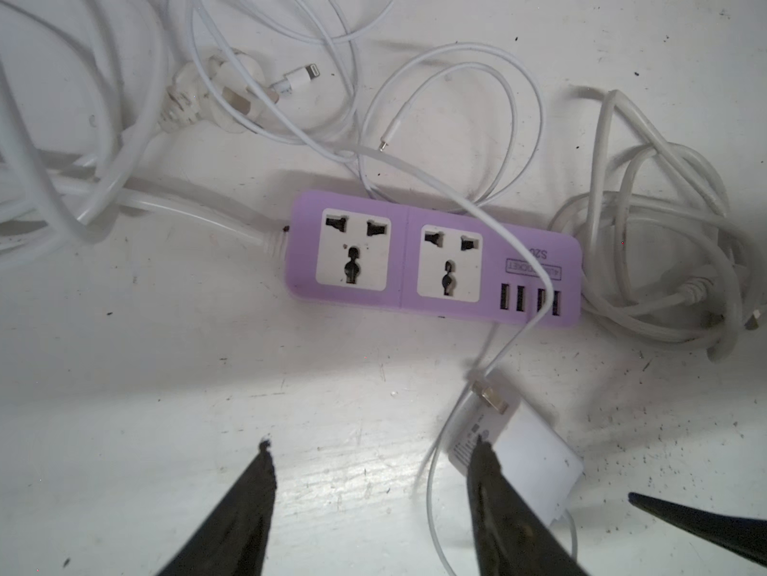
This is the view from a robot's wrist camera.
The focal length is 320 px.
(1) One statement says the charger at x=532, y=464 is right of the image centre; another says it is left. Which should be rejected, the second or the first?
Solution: The second
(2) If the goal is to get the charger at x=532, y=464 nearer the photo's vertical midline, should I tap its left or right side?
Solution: Right
